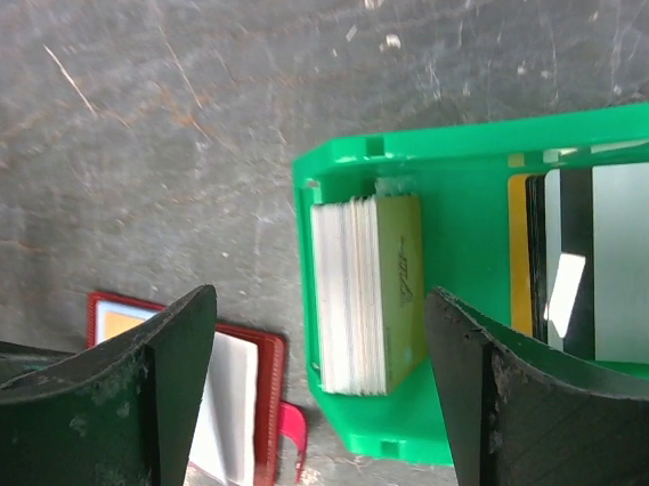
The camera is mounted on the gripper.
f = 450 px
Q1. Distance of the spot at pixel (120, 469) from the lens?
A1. ~0.08 m

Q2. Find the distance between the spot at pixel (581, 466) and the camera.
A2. ~0.06 m

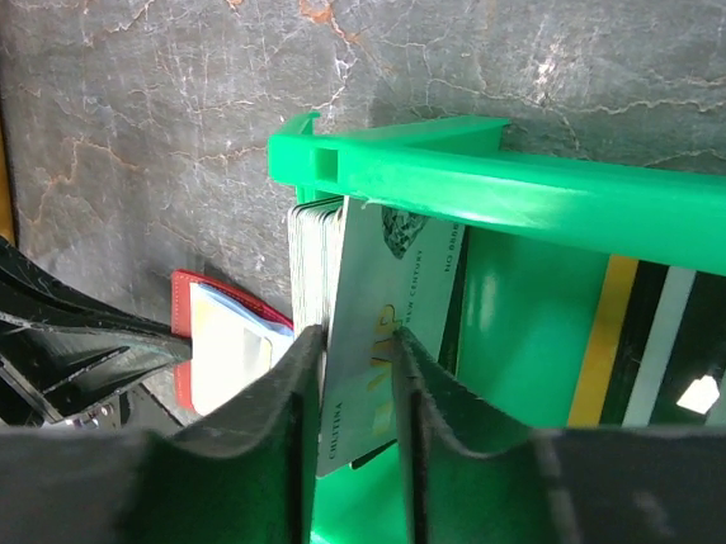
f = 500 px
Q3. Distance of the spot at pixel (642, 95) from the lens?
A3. ~0.13 m

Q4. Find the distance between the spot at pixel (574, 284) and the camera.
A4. ~0.15 m

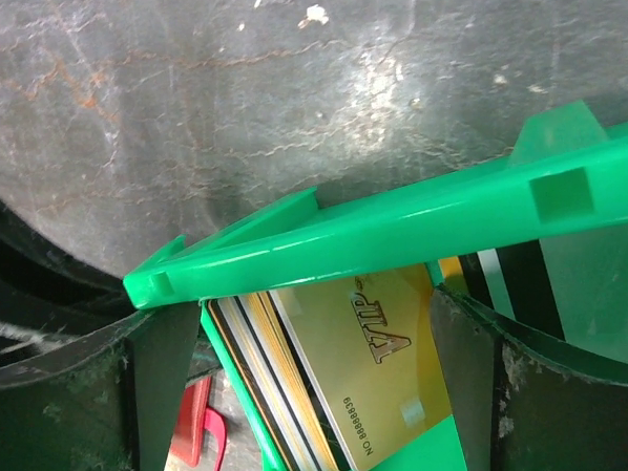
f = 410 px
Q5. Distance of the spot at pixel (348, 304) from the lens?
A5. ~0.13 m

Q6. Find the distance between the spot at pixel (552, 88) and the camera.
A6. ~0.12 m

